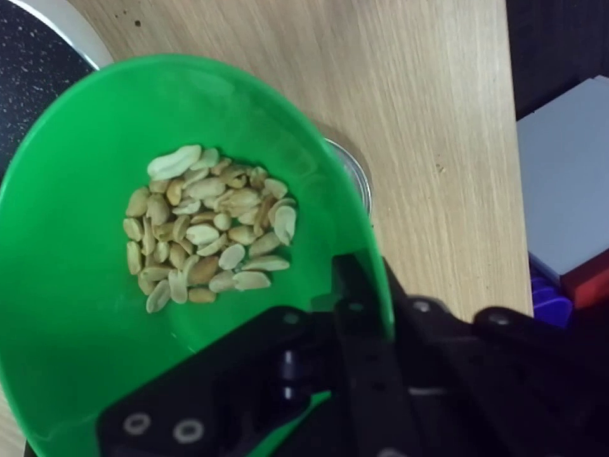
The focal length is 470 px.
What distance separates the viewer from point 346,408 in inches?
3.47

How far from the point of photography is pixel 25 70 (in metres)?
0.255

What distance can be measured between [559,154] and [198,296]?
1.427 metres

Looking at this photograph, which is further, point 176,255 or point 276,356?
point 176,255

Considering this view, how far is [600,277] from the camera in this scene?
1.102 metres

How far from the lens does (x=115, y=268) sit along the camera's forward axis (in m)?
0.213

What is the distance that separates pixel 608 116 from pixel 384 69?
1.377 metres

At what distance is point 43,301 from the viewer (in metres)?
0.186

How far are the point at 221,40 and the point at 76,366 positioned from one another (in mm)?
209

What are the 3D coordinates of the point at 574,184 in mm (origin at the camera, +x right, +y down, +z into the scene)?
(720, -118, 1288)

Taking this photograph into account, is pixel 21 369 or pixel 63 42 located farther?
pixel 63 42

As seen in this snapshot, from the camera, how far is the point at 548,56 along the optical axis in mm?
1470

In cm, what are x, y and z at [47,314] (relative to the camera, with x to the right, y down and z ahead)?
(-10.6, 3.5, 18.7)

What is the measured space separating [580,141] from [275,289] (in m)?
1.455

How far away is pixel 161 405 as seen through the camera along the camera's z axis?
8.7 cm

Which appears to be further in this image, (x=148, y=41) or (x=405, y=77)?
(x=405, y=77)

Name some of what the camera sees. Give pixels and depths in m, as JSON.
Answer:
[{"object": "bowl", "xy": [59, 273], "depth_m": 0.192}]

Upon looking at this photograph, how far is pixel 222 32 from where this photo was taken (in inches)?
11.45
